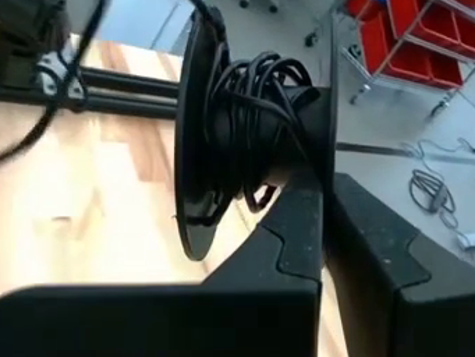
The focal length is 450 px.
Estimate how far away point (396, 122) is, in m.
3.41
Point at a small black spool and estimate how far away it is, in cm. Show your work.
Location: (211, 109)
Edge pixels: (175, 136), (335, 142)
Apparent size = √((335 - 175)² + (142 - 136)²) = 160 px
True size ≈ 3.9 cm
Depth = focal length · true size / apparent size = 450 · 3.9 / 160 = 11.0 cm
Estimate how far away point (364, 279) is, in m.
0.07
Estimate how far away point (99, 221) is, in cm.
47.7
